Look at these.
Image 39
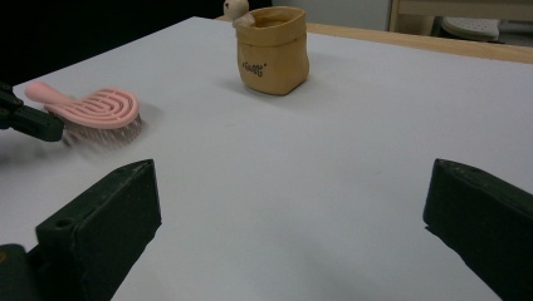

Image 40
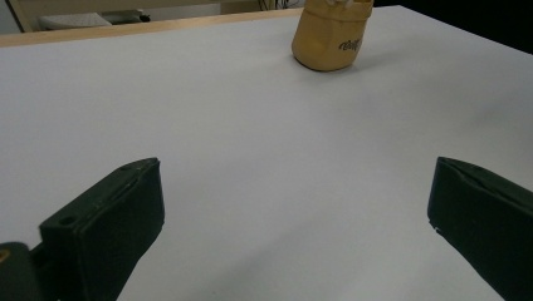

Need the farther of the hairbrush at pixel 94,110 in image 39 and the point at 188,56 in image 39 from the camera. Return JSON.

{"answer": "point at 188,56 in image 39"}

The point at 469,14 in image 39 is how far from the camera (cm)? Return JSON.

{"answer_cm": 114.3}

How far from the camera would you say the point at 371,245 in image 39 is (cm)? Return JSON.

{"answer_cm": 16.3}

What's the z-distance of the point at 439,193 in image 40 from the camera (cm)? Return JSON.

{"answer_cm": 8.4}

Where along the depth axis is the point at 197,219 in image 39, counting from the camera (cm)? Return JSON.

{"answer_cm": 19.8}

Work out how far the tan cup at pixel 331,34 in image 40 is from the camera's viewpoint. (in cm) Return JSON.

{"answer_cm": 29.8}

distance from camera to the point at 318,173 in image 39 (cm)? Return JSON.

{"answer_cm": 21.4}

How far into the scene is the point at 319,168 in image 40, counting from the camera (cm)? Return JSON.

{"answer_cm": 20.9}

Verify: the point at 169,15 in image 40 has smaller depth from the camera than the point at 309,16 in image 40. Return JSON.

{"answer": false}

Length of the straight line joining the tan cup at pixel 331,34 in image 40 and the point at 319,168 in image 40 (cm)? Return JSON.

{"answer_cm": 17.0}

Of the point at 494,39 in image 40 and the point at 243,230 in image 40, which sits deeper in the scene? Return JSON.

{"answer": "point at 494,39 in image 40"}

